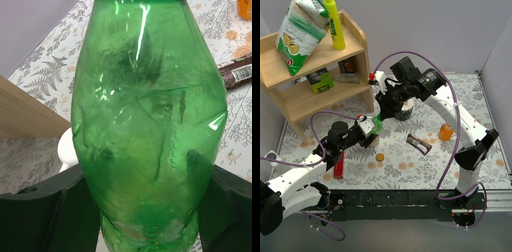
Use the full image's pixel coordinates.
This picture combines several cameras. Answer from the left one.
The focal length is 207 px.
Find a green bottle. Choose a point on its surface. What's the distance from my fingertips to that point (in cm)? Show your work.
Where the fingertips would meet: at (148, 152), depth ≈ 14.9 cm
Green bottle: at (150, 105), depth ≈ 6.2 cm
Forward = object depth - fingertip depth = 6.2 - 14.9 = -8.7 cm
Right of the fingertips ≈ 0.1 cm
Down from the fingertips ≈ -2.5 cm
Total distance = √(forward² + right² + down²) = √((-8.7)² + 0.1² + (-2.5)²) = 9.1 cm
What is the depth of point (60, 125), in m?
0.33
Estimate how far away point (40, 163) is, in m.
0.37
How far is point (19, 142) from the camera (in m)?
0.40
